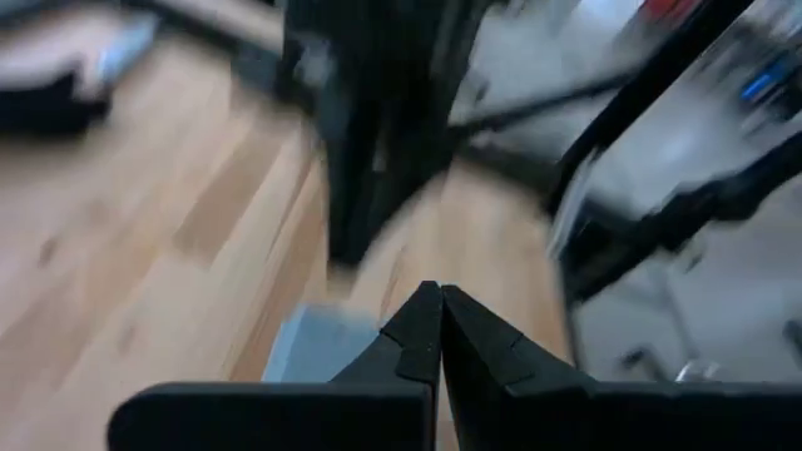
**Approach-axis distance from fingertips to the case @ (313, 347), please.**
Approx. 0.165 m.

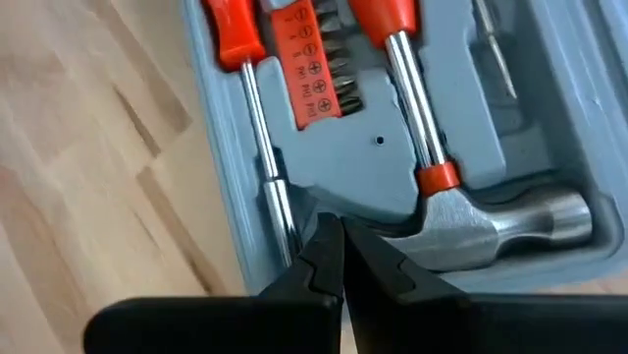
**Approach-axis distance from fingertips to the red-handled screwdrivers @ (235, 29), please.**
Approx. 0.039 m.

